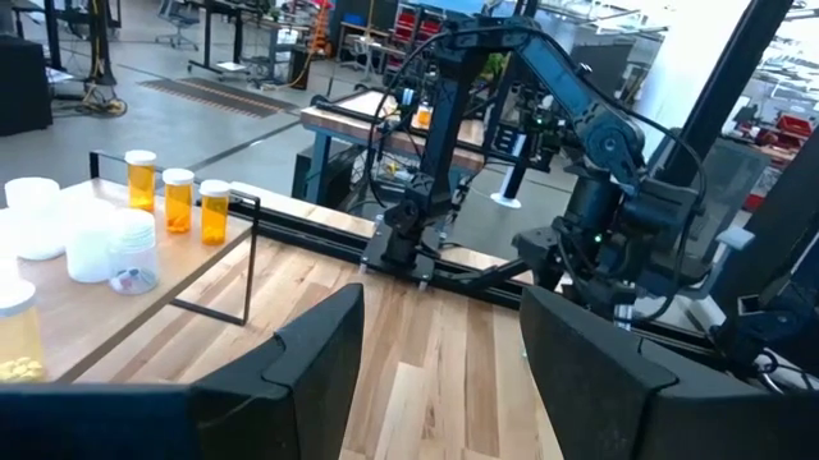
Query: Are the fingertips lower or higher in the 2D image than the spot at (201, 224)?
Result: In the 2D image, the fingertips appear lower than the spot at (201, 224).
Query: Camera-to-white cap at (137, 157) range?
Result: I'd say 41.9 cm.
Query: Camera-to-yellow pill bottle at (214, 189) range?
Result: I'd say 39.9 cm.
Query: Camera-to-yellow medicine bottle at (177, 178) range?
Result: I'd say 39.9 cm.
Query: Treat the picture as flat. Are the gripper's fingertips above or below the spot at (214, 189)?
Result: The gripper's fingertips appear below the spot at (214, 189) in the picture.
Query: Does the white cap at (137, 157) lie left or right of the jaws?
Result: From what I can see, left.
